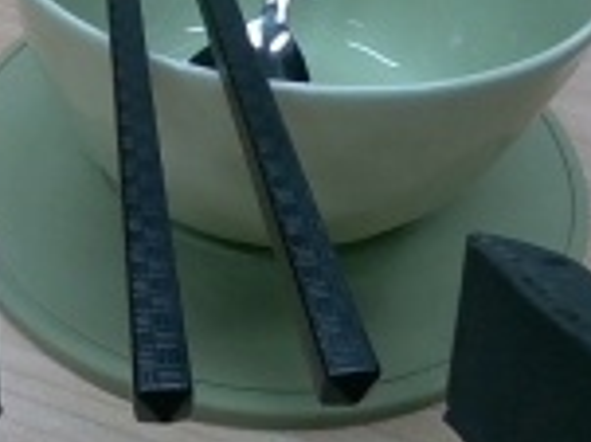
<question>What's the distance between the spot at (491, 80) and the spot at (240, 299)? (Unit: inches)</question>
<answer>approximately 2.9 inches</answer>
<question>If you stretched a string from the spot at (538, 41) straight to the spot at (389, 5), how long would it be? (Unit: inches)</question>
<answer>approximately 2.0 inches</answer>
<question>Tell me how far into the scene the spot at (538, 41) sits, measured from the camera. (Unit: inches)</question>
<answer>approximately 7.4 inches</answer>
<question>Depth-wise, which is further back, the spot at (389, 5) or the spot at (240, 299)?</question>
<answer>the spot at (389, 5)</answer>
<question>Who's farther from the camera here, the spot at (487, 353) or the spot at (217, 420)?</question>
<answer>the spot at (217, 420)</answer>
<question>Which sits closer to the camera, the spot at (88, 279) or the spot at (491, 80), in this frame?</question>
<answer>the spot at (491, 80)</answer>
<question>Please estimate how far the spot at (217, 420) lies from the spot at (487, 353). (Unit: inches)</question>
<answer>approximately 3.3 inches</answer>
